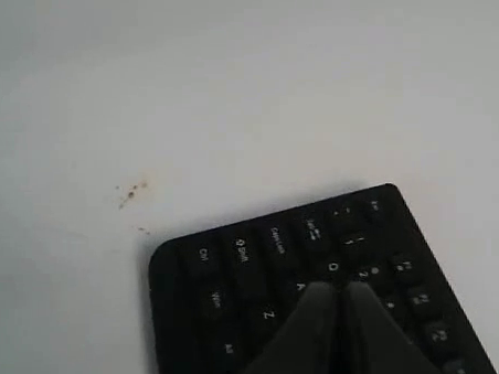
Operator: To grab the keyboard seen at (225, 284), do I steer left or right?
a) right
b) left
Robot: b
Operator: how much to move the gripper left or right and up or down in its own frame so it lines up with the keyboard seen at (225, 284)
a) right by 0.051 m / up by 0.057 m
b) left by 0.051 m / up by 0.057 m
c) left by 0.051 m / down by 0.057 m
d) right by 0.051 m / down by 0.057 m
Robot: c
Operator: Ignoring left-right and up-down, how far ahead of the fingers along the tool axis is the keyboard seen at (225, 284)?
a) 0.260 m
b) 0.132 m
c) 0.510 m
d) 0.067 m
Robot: b
